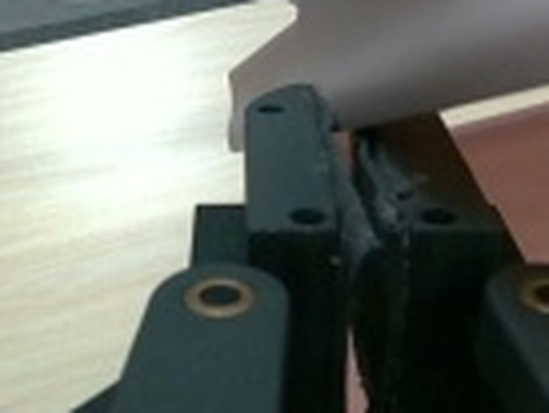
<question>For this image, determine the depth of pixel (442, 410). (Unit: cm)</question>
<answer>Roughly 8.3 cm.</answer>
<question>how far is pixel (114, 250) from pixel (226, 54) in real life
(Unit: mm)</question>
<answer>Looks like 138 mm.</answer>
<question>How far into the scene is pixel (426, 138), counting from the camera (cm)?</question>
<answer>Around 9.7 cm.</answer>
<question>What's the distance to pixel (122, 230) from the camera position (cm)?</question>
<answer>The camera is 36.2 cm from pixel (122, 230).</answer>
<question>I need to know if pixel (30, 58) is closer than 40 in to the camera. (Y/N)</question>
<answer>Y</answer>
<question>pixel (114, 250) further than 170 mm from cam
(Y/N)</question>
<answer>Y</answer>
